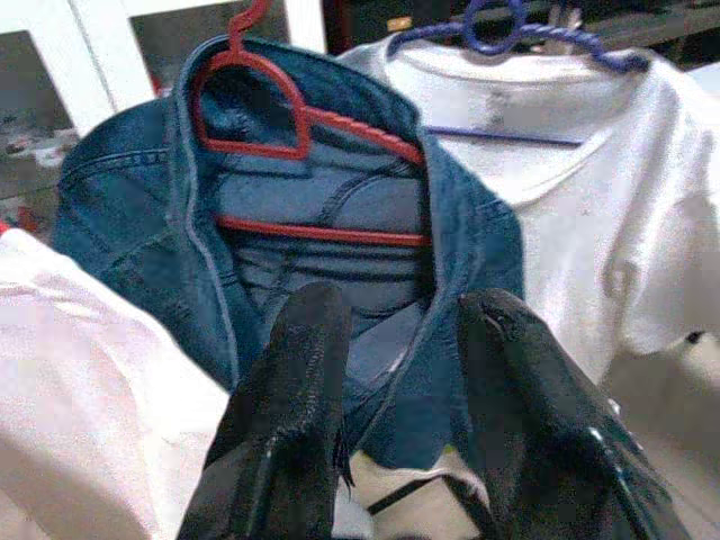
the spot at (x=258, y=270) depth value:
12.0 inches
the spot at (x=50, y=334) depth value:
8.2 inches
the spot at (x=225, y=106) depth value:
10.7 inches
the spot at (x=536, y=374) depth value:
2.6 inches
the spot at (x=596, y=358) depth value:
18.1 inches
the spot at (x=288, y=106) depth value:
10.4 inches
